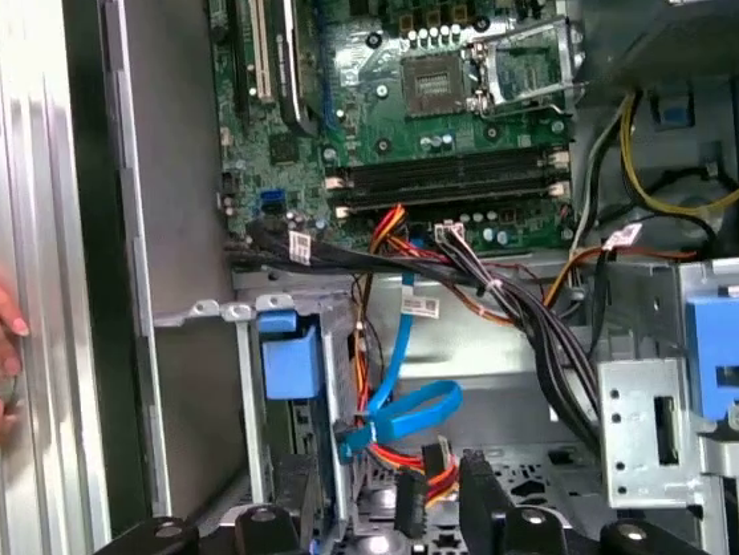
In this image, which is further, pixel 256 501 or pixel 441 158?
pixel 441 158

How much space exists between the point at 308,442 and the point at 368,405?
0.077 metres

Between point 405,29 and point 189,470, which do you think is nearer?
point 189,470

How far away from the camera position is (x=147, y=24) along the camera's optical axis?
28.3 centimetres

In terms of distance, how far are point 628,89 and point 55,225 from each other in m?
0.437

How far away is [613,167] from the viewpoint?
354 mm

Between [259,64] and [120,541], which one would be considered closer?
[120,541]

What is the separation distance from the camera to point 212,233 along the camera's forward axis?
360 millimetres

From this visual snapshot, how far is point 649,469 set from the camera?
218mm

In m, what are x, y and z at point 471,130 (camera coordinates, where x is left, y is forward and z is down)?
(-0.070, 0.360, -0.100)

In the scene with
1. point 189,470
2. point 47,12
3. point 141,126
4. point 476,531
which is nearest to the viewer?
point 476,531

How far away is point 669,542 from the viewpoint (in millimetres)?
103

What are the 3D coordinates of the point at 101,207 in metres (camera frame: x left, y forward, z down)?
(0.119, 0.229, -0.031)

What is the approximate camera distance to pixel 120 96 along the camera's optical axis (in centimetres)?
23.3

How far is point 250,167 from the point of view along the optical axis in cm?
38.1

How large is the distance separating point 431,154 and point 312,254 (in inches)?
4.74

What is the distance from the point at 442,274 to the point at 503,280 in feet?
0.115

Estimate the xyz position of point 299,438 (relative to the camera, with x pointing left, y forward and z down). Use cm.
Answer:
(3.3, 24.5, 7.5)

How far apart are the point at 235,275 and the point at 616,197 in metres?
0.274

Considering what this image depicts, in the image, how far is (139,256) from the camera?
23.5 cm

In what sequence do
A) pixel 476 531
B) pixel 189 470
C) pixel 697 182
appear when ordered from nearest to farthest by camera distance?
pixel 476 531 → pixel 189 470 → pixel 697 182

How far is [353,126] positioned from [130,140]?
17.4 centimetres

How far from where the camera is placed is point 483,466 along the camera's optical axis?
143 mm
